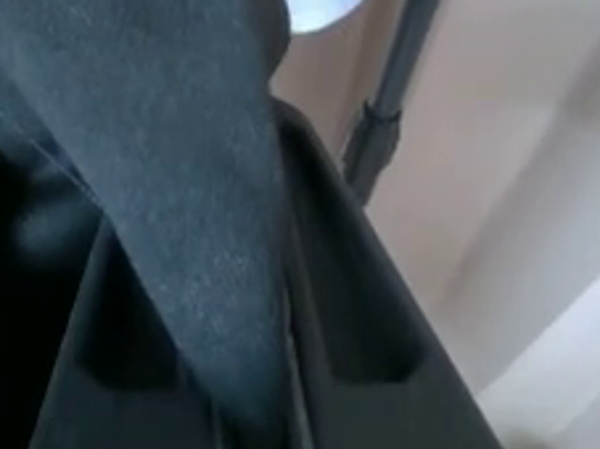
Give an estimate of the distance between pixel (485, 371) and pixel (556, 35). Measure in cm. 59.1
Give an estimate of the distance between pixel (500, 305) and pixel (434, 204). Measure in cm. 16.9
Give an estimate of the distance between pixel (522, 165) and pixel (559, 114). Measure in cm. 8.5
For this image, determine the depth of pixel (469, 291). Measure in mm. 1083
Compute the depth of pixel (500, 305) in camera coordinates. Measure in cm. 106.7
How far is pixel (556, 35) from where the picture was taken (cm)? 71.4
